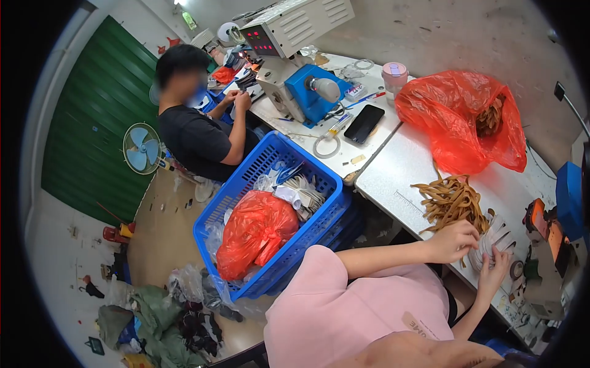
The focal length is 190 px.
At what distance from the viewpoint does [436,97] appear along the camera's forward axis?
414 millimetres

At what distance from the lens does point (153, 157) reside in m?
1.272

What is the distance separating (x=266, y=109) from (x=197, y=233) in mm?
668

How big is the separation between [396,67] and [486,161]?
0.389m

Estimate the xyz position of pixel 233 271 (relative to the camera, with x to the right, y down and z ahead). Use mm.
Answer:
(-260, 303, 570)

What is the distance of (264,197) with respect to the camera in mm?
692

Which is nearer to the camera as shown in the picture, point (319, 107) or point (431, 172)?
point (431, 172)

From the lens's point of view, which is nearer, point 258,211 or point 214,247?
point 258,211

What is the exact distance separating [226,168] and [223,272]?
433 mm

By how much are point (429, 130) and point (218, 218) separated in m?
0.915

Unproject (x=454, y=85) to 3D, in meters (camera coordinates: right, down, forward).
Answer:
(0.424, -0.284, 0.366)

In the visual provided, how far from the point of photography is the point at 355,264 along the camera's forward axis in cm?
35.7

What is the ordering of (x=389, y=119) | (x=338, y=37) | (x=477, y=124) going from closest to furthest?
(x=477, y=124)
(x=389, y=119)
(x=338, y=37)

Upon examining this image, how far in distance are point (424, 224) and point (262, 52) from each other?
2.256ft

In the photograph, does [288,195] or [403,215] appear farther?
[288,195]

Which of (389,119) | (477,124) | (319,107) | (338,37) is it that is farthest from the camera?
(338,37)

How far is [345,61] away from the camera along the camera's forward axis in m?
0.801

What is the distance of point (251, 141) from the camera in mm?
937

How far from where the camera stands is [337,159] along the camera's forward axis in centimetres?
58.7

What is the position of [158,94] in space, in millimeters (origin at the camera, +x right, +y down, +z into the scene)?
(-617, -370, 528)

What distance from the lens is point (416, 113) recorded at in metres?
0.430

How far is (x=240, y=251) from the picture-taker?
57.2cm

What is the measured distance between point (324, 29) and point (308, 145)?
410 mm
